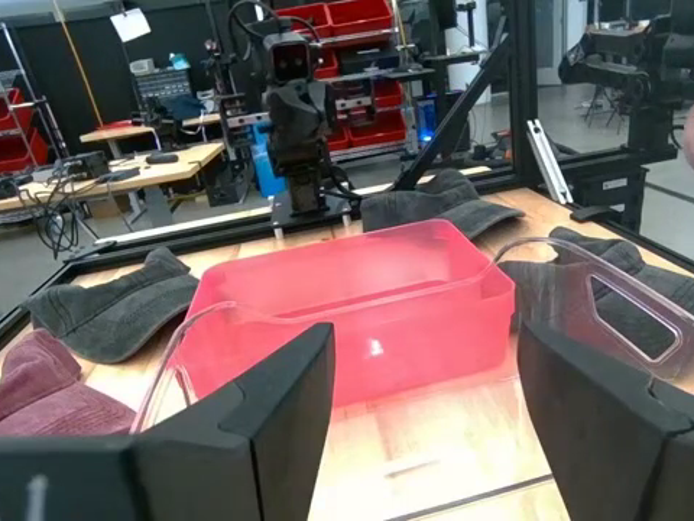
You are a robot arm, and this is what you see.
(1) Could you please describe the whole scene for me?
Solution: A translucent pinkish-red bin sits on a light wooden work surface, with dark grey cloth items around it, a maroon cloth at the left and a clear plastic piece with a cut-out handle on the right. Dark gripper jaws reach in from the bottom of the view. Behind the table are black frame bars, robotic equipment, wooden desks and shelves holding red containers.
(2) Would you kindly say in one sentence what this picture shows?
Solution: It shows a robot gripper's view of a translucent reddish bin and several pieces of cloth on a wooden table in a workshop-like room.
(3) Find the distance between the point at (135, 68) and the camera.
Solution: 3462 millimetres.
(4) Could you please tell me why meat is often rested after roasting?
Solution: Resting helps the meat hold on to its juices when it is sliced.
(5) closer to camera: the red bin at (370, 313) or the point at (75, 107)?
Solution: The red bin at (370, 313).
(6) Check: the point at (281, 280) nearer than 300 millimetres to camera? Yes or no?
Solution: No.
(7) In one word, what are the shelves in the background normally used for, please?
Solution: Storage
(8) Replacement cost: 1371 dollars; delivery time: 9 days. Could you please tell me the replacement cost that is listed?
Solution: 1371 dollars
